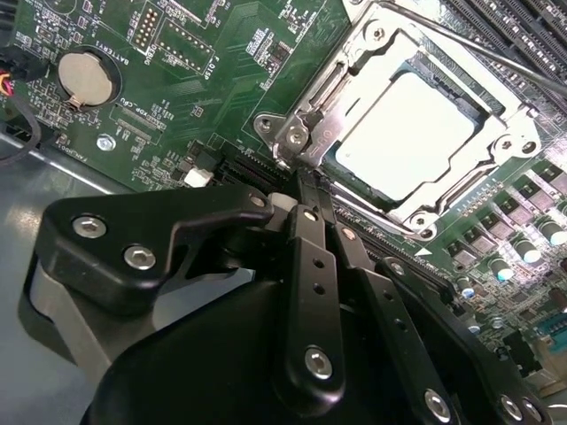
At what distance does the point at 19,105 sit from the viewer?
12.6cm

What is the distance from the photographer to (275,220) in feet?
0.380

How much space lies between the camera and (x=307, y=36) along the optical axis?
12.5cm

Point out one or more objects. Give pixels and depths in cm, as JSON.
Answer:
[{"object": "green motherboard", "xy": [222, 80], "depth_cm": 13.5}, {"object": "thin metal locking lever", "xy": [461, 46], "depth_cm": 12.3}, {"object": "cpu cover", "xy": [354, 93], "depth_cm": 12.9}]

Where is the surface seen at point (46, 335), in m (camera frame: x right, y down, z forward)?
(-0.052, 0.028, 0.077)

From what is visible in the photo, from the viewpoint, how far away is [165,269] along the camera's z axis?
71mm

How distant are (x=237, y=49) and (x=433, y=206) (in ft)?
0.351

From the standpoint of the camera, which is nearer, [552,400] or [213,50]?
[213,50]

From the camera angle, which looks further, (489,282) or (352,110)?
(489,282)

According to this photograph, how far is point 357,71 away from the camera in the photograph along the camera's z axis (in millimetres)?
125

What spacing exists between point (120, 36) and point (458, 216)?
161 millimetres

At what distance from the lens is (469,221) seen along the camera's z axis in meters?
0.166

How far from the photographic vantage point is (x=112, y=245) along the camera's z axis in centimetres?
7.0

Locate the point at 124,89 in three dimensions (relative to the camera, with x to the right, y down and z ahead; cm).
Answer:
(-6.2, -4.8, 13.8)

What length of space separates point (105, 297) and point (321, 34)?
0.358ft

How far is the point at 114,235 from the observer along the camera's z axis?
7.2cm

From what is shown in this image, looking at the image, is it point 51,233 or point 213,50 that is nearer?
point 51,233

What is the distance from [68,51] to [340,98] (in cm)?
10.1
